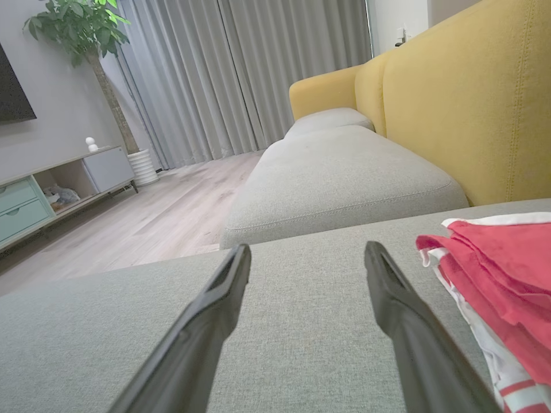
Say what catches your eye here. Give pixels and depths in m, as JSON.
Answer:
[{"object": "cabinet", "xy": [4, 207], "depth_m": 1.837}]

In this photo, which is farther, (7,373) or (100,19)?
(100,19)

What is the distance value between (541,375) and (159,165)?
422.4cm

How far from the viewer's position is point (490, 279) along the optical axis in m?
0.156

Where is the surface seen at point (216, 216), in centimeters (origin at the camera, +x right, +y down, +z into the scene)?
(-34.8, 6.3, 174.1)

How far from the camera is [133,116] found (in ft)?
11.961

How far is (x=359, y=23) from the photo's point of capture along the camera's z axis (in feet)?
10.023

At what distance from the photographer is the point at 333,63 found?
3.230 metres

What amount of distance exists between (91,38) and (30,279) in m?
2.346

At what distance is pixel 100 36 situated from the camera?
2806 mm

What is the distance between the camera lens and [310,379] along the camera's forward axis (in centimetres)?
19.0

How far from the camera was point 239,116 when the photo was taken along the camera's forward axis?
11.766 ft

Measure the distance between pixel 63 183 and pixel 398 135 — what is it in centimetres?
265.1

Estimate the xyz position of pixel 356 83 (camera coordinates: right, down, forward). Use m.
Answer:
(0.667, -1.005, 2.336)

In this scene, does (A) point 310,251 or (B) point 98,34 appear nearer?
(A) point 310,251

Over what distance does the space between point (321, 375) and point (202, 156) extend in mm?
3835

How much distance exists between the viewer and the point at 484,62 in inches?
19.08

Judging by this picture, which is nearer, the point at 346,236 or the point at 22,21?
the point at 346,236
